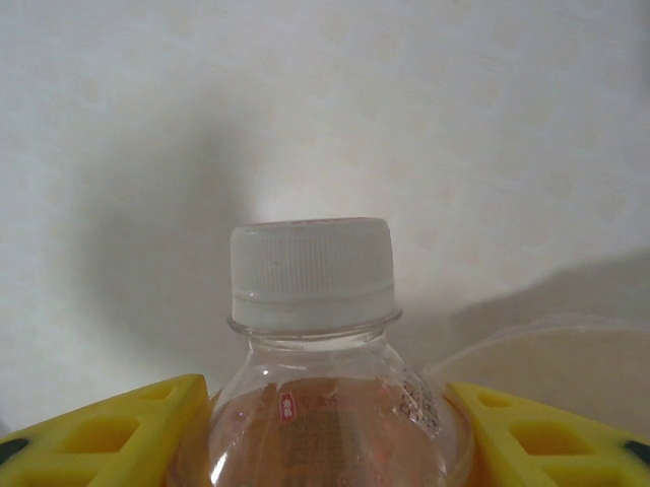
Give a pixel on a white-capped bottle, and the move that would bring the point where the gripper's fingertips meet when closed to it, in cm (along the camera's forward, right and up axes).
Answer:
(311, 304), offset (-1.4, -0.3, 2.5)

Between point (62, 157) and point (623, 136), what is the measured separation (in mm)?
569

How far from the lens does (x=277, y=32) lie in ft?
1.184

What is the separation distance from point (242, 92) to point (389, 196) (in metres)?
0.175

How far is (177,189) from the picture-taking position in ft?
1.441

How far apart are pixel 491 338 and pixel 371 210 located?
167 millimetres

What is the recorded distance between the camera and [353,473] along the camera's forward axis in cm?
6.7

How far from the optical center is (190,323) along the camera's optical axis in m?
0.506

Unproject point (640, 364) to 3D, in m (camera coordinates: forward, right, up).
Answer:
(0.312, 0.249, -0.093)

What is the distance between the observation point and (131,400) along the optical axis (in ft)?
0.261

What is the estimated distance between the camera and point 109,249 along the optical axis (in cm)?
49.1

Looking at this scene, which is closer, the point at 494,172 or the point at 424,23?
the point at 424,23

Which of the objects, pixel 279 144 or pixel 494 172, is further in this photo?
pixel 279 144

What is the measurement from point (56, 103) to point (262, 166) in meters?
0.244

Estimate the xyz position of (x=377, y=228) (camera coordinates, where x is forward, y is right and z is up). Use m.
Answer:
(0.085, 0.011, 0.004)

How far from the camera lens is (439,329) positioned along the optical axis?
436 mm

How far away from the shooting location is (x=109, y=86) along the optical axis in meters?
0.413

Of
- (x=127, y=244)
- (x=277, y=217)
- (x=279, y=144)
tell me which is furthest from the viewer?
(x=127, y=244)
